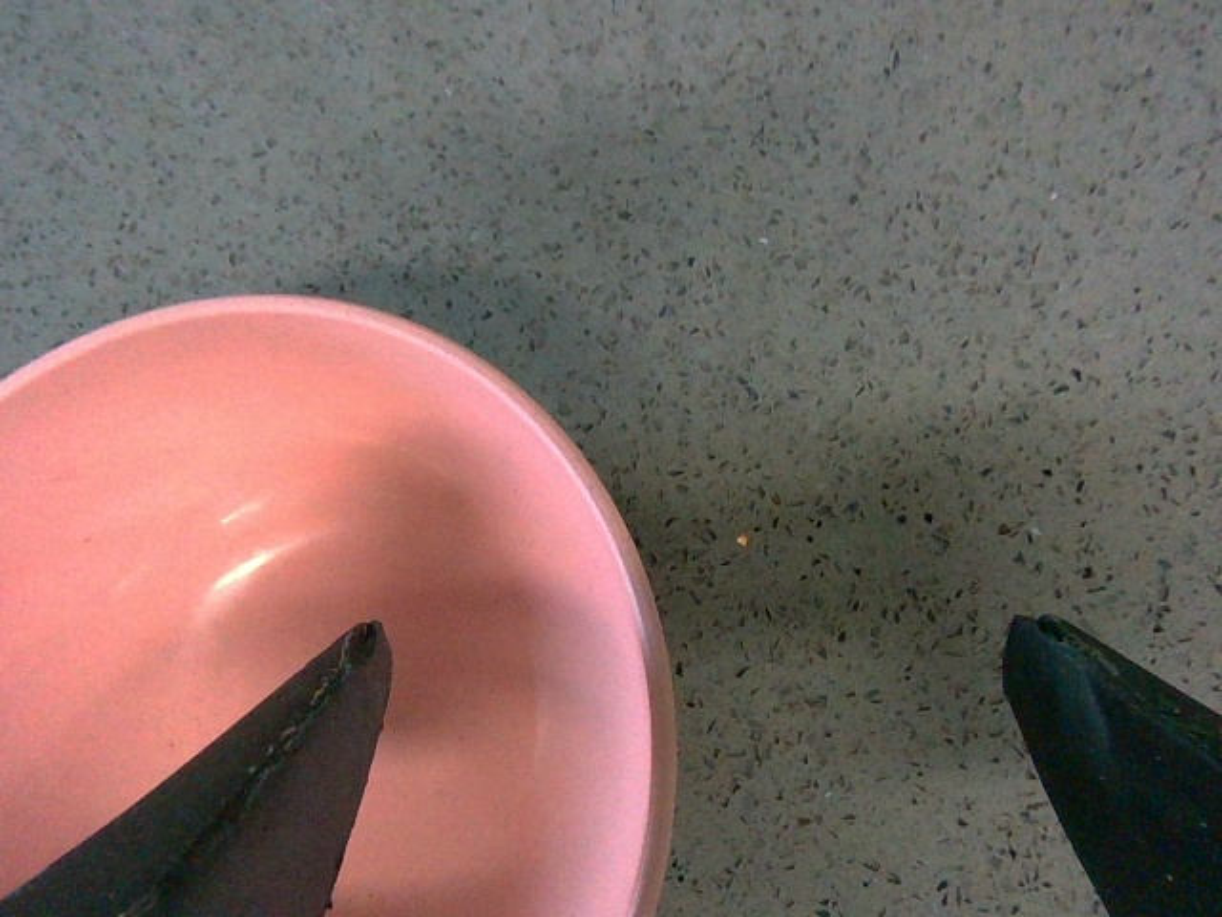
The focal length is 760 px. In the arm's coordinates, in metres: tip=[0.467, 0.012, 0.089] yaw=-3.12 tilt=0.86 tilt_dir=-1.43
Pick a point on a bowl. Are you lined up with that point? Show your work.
Bowl: at (243, 476)
Where the gripper would land if it went straight down: (671, 638)
Offset right in the picture ≈ -0.086 m
Offset up in the picture ≈ 0.035 m
Picture right, in the arm's axes = (cos(yaw), sin(yaw)) = (cos(-3.12), sin(-3.12)) = (-1.000, -0.022)
Picture up, in the arm's axes = (-sin(yaw), cos(yaw)) = (0.022, -1.000)
Move = offset right × picture right + offset up × picture up = -0.086 × (-1.000, -0.022) + 0.035 × (0.022, -1.000) = (0.087, -0.033) m
Target = tip + move = (0.467, 0.012) + (0.087, -0.033) = (0.554, -0.021) m
Length of the move = √(0.087² + (-0.033)²) = 0.093 m
Lined up (within 0.02 m)? 0.093 ≥ 0.02, so no
